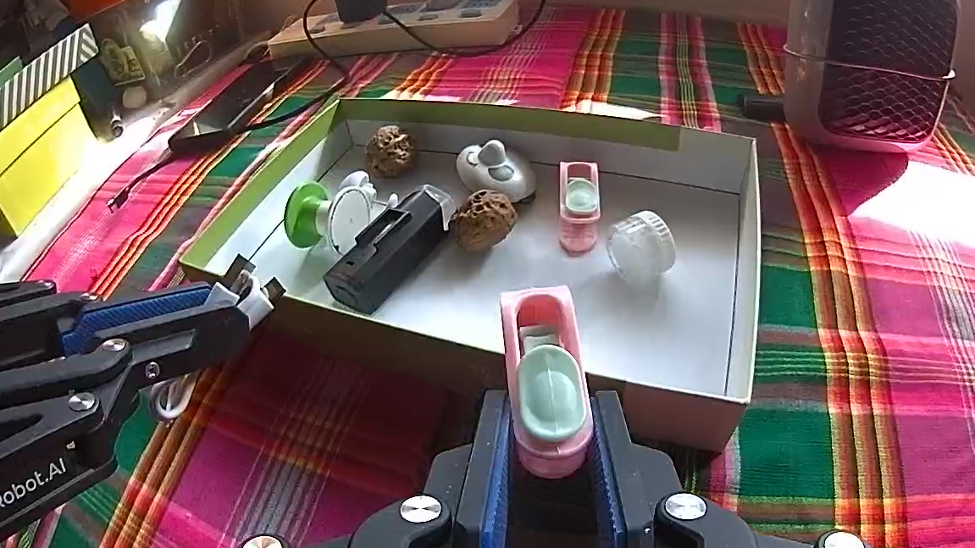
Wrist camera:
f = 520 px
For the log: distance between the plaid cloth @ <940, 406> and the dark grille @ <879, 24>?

20.4 centimeters.

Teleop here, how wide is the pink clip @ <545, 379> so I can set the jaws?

1.7 centimeters.

